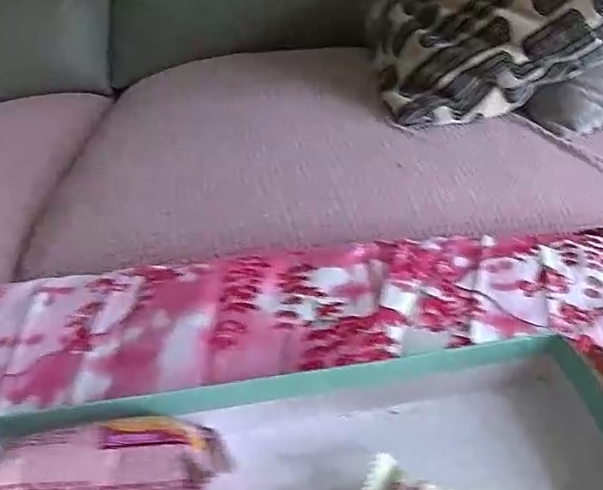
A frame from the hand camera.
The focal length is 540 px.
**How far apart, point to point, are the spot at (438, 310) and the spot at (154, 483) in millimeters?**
Roughly 193 millimetres in a straight line.

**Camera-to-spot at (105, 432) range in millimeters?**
The camera is 184 millimetres from the spot at (105, 432).

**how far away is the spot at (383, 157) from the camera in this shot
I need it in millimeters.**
454 millimetres.

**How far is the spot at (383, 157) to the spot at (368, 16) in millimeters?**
Looks like 291 millimetres.

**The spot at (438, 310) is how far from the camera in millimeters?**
About 304 millimetres from the camera.

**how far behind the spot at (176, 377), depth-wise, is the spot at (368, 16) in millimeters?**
Approximately 383 millimetres.

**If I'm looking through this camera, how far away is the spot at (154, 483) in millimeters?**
Approximately 172 millimetres.

